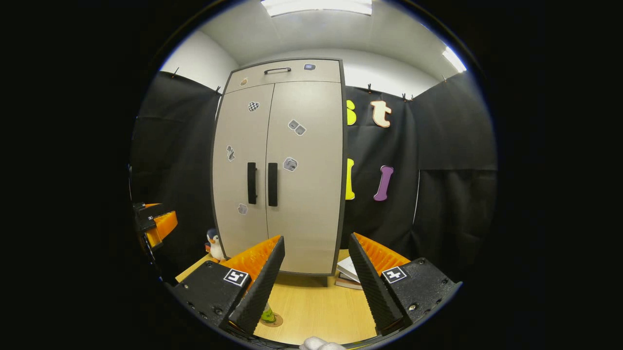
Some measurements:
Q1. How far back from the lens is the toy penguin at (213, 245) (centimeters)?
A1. 57 cm

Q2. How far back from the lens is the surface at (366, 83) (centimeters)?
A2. 92 cm

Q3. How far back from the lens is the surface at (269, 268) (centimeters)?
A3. 10 cm

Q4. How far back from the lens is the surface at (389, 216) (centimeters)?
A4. 107 cm

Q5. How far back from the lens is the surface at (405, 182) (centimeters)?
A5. 102 cm

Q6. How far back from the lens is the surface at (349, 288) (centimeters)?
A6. 48 cm

